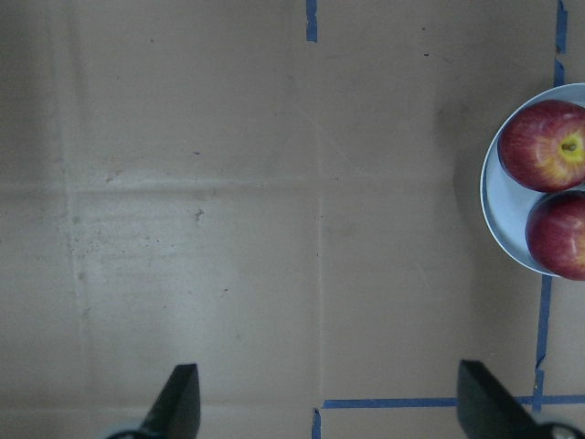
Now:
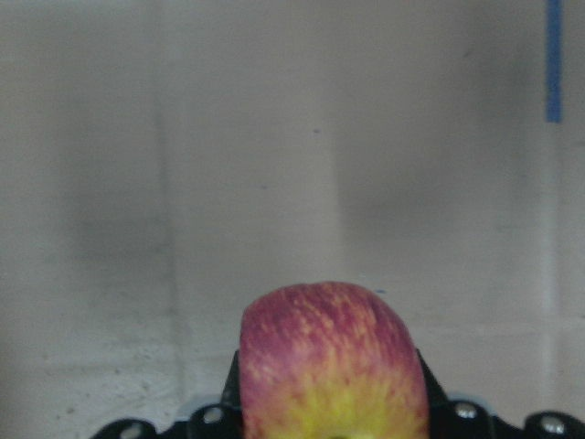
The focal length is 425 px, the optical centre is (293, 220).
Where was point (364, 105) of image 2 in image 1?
[183, 24]
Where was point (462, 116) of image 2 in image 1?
[249, 34]
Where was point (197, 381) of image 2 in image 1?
[76, 208]
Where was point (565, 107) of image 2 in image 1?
[320, 30]
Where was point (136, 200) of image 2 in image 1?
[35, 83]
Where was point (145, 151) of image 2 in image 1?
[41, 50]
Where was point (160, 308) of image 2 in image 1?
[51, 157]
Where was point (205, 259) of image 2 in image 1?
[80, 124]
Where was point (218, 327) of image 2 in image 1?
[88, 172]
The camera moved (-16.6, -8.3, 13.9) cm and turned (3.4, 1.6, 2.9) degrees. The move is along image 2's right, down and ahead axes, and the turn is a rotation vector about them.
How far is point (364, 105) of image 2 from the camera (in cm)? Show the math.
In image 1: (183, 24)
Lens distortion: small
With the camera's turn undone = (183, 24) rotated by (-3.4, -1.6, -2.9) degrees = (164, 58)
Shift in x = 164 - 364 = -200 px
Pixels from centre = 164 - 293 = -129 px
Depth = (focal length * move right - pixels from centre * move ahead) / shift = (425 * (-16.6) - (-129) * 13.9) / (-200) = (-7055 - (-1793.1)) / (-200) = -5261.9 / (-200) = 26.3 cm
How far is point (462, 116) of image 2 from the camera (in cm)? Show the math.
In image 1: (249, 34)
Lens distortion: small
With the camera's turn undone = (249, 34) rotated by (-3.4, -1.6, -2.9) degrees = (230, 65)
Shift in x = 230 - 462 = -232 px
Pixels from centre = 230 - 293 = -63 px
Depth = (focal length * move right - pixels from centre * move ahead) / shift = (425 * (-16.6) - (-63) * 13.9) / (-232) = (-7055 - (-875.7)) / (-232) = -6179.3 / (-232) = 26.6 cm
